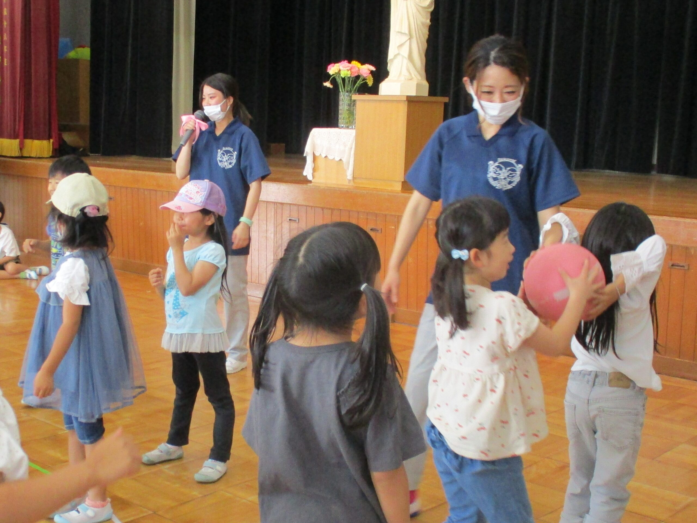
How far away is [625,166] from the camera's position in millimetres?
8062

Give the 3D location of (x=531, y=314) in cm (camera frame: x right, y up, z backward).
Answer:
(35, -10, -152)

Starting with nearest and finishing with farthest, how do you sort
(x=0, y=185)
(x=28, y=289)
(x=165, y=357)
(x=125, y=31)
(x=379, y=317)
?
(x=379, y=317) < (x=165, y=357) < (x=28, y=289) < (x=0, y=185) < (x=125, y=31)

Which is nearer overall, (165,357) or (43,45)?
(165,357)

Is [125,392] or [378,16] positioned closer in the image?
[125,392]

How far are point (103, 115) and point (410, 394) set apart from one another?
295 inches

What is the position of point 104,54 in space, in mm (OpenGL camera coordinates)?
(-2680, 2274, -8680)

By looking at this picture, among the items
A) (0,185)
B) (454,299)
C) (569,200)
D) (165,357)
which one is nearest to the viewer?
(454,299)

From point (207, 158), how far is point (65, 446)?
1.43 m

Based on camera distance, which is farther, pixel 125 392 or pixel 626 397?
pixel 125 392

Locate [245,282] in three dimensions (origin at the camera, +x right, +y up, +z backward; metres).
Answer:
(-0.48, -0.10, -3.68)

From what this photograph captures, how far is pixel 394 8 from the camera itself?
17.0 feet

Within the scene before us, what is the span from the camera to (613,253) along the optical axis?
5.70ft

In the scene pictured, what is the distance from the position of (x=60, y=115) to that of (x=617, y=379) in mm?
8435

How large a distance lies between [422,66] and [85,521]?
12.0ft

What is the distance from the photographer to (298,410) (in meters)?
1.24

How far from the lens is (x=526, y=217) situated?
6.76 ft

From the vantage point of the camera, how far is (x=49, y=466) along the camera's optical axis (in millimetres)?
2574

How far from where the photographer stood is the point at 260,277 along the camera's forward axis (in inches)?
208

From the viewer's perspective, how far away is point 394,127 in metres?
4.72

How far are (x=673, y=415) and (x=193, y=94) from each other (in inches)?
286

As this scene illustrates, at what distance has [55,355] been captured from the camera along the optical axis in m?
2.08

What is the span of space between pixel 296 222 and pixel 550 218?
129 inches
